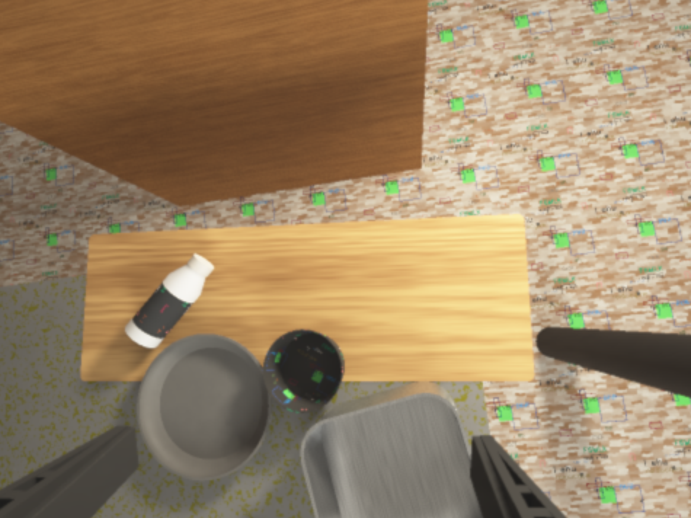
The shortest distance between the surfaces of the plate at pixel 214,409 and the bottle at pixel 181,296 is 11mm.
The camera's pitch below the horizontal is 77 deg.
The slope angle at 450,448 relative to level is 0 deg.
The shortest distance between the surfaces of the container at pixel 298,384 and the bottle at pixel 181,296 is 126mm.
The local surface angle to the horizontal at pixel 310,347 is 0 deg.
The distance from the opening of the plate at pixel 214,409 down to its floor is 18mm.
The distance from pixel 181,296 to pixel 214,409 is 151mm.
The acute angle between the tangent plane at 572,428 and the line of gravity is 90 deg.
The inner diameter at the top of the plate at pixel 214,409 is 170mm.
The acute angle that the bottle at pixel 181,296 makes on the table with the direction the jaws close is 51 deg.
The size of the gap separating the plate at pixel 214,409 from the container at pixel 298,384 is 7mm.
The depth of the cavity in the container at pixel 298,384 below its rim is 44mm.
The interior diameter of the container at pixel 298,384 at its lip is 93mm.
